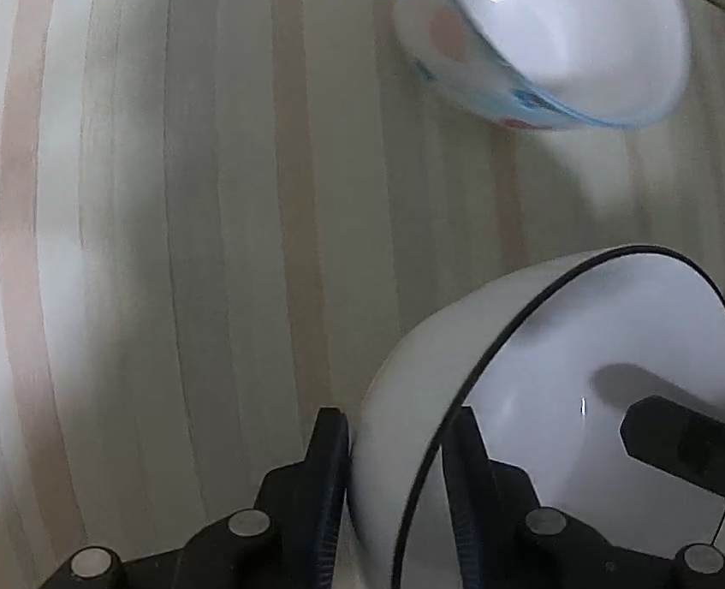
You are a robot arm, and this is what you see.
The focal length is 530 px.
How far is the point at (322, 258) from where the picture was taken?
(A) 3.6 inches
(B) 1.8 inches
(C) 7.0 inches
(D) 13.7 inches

C

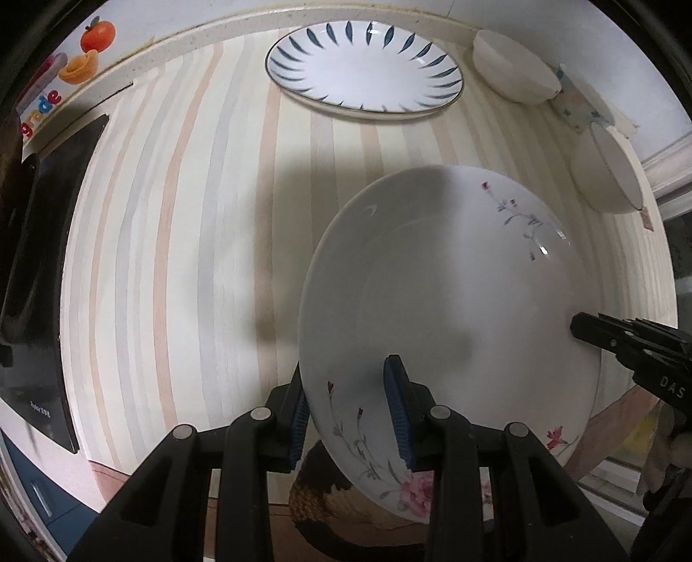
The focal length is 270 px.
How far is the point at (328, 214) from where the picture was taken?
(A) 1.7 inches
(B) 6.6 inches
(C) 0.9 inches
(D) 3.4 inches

B

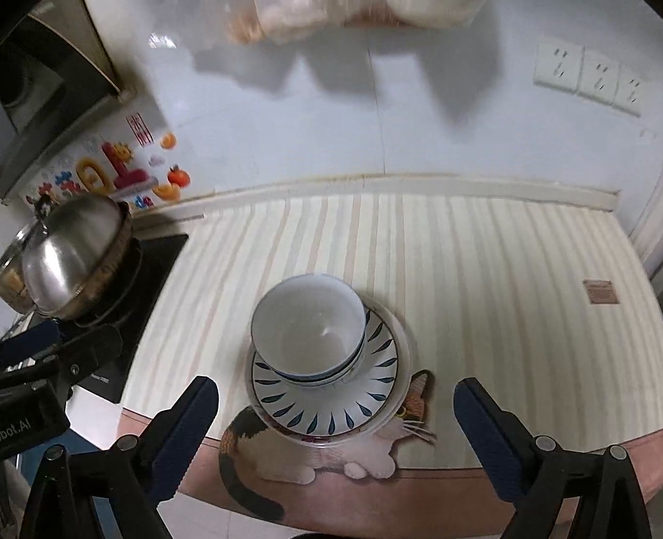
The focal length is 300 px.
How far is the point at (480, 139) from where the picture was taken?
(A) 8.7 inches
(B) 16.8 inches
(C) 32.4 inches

B

